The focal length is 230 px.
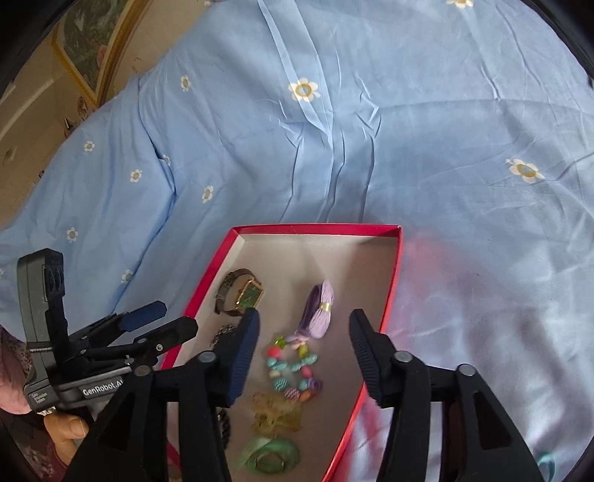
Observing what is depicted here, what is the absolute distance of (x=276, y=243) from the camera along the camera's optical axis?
0.873 ft

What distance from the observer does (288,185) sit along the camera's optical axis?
0.357 metres

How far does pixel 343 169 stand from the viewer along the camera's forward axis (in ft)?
0.989

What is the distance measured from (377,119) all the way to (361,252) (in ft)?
0.678

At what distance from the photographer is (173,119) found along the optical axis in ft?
1.543

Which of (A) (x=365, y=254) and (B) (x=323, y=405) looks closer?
(B) (x=323, y=405)

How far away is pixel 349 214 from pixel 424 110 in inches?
7.38

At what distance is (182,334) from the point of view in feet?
0.480

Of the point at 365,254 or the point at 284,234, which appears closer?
the point at 365,254

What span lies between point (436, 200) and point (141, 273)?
640 mm

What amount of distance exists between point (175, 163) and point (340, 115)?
529 mm

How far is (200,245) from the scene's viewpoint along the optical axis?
38.9 cm

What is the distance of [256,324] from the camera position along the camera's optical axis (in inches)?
4.32

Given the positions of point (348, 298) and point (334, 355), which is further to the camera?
point (348, 298)

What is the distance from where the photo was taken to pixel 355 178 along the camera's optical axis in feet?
0.904

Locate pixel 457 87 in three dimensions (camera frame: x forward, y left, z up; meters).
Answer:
(0.188, -0.208, 0.223)

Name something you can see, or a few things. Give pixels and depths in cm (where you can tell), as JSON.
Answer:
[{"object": "hair tie", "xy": [319, 309]}, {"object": "coloured bead bracelet", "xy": [295, 370]}, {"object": "box", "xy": [316, 228], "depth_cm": 22.6}]

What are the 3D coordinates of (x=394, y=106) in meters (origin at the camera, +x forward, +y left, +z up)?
(0.252, -0.130, 0.207)
